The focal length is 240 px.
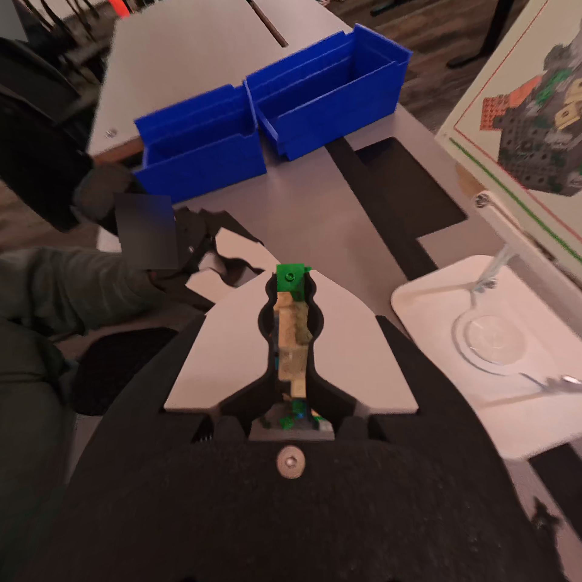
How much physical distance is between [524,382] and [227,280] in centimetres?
36.8

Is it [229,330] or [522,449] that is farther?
[522,449]

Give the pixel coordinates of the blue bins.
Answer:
(267, 116)

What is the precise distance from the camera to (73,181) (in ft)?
3.466

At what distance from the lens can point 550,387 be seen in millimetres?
274

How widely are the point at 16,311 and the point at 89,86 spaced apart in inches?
172.68

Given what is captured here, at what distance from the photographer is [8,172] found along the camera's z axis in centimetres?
93.4

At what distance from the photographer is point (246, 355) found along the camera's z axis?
78 millimetres

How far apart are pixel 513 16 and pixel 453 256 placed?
2915mm

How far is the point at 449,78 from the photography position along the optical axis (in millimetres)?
1690

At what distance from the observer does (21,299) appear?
1.162 feet

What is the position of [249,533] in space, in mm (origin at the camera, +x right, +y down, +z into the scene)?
(-7, 40, 41)

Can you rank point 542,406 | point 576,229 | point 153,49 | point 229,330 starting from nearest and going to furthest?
1. point 229,330
2. point 576,229
3. point 542,406
4. point 153,49

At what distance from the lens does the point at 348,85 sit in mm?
454

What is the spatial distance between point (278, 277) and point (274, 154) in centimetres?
53.5

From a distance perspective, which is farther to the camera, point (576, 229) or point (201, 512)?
point (576, 229)

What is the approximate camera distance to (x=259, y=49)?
720 mm

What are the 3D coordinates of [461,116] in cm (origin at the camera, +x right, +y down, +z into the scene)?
(15.3, -15.7, 22.0)
